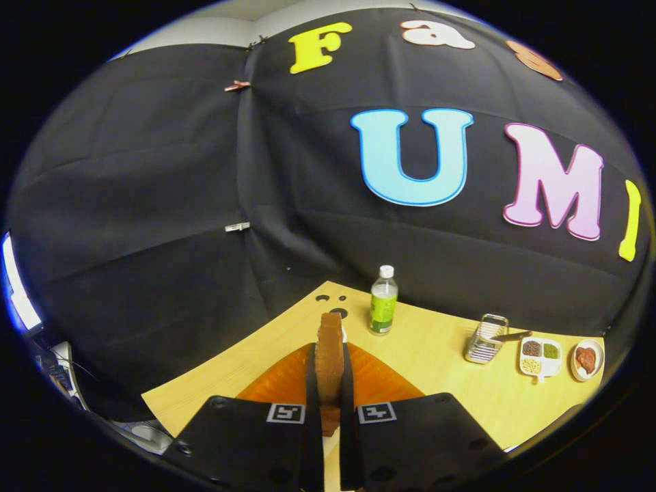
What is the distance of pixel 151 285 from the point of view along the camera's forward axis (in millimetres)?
563

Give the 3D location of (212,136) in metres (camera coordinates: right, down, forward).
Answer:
(-0.454, -0.502, 0.700)

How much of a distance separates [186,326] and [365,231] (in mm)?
762

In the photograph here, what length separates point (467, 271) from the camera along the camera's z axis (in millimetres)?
550

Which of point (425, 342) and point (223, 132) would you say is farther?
point (223, 132)

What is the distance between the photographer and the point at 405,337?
51.0 centimetres

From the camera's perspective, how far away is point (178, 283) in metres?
0.653

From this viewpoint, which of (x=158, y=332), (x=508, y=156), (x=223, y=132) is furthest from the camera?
(x=223, y=132)

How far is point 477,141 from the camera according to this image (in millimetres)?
417

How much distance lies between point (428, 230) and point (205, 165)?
810mm

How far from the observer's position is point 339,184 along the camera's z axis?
70.4 centimetres

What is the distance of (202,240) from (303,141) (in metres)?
0.549

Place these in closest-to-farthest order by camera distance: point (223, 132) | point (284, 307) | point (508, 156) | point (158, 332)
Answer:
point (508, 156), point (158, 332), point (223, 132), point (284, 307)

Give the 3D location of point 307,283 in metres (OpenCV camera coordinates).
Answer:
(-0.086, 0.185, 0.940)

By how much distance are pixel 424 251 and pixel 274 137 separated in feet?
2.426

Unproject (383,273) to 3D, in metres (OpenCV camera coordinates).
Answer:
(0.123, 0.070, 0.488)

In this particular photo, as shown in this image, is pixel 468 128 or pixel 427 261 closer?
pixel 468 128

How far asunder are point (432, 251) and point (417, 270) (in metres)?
0.088

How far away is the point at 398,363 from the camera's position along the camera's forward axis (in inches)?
16.80

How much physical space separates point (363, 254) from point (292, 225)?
0.324 metres

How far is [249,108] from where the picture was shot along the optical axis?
75.8cm

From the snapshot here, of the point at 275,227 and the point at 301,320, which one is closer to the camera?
the point at 301,320

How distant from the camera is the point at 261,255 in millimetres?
943
